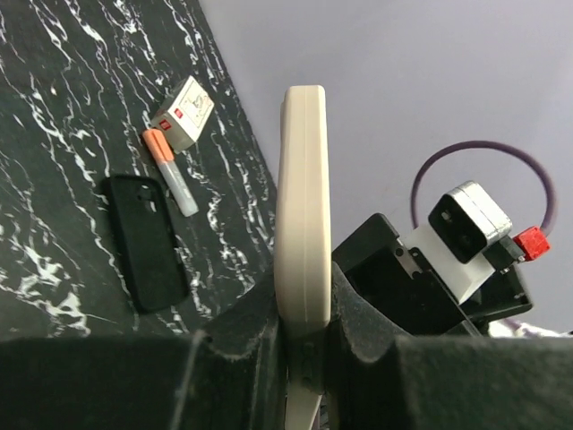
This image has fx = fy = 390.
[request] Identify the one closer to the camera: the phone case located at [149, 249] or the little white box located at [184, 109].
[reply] The phone case is closer.
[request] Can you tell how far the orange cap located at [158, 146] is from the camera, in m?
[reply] 0.478 metres from the camera.
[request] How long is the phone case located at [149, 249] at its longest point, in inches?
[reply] I'd put the phone case located at [149, 249] at 6.0 inches.
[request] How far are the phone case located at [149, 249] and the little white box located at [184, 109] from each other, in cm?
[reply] Approximately 20.5 centimetres.
